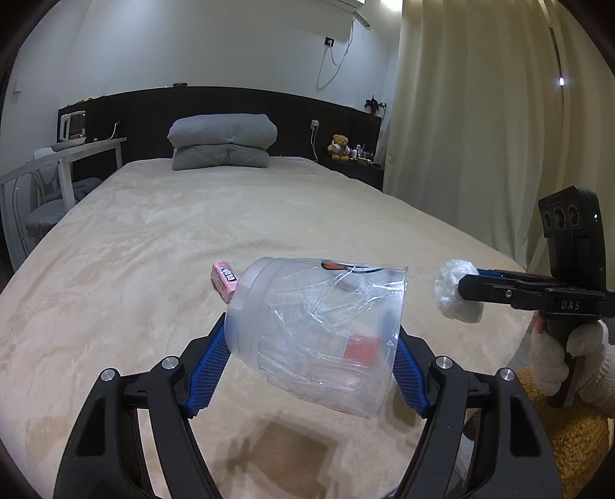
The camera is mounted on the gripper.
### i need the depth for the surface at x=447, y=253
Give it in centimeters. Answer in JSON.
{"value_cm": 59.2}

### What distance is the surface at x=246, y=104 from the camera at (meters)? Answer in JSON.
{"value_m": 1.539}

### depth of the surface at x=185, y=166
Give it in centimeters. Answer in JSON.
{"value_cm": 119.4}

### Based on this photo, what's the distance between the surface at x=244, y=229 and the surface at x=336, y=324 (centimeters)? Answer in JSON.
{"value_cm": 47.4}

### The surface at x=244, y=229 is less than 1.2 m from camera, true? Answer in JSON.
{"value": true}

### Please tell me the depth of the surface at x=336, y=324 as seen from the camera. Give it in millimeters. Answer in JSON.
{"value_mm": 81}

